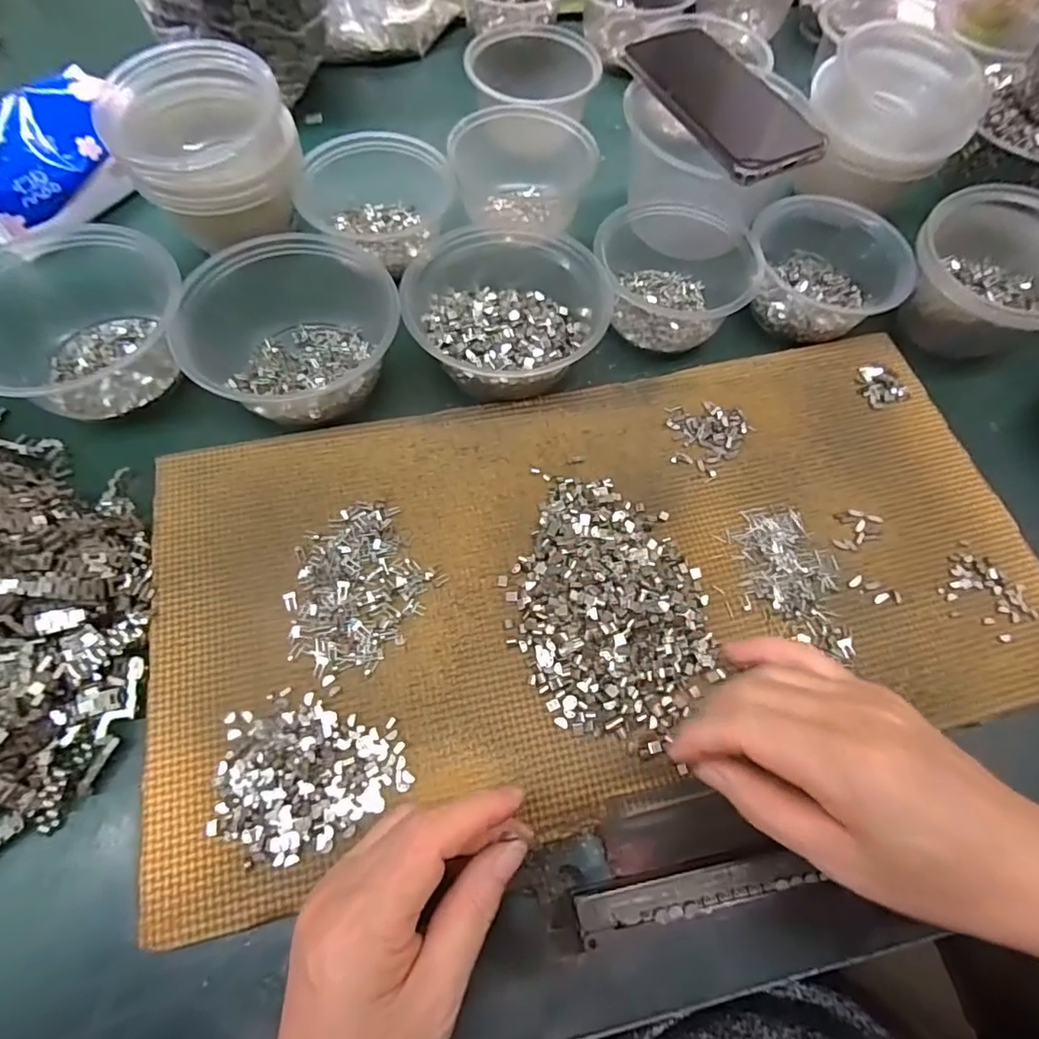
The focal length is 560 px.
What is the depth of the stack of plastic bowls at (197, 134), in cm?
40.8
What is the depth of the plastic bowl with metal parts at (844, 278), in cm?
42.7
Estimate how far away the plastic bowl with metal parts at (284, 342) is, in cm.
37.2
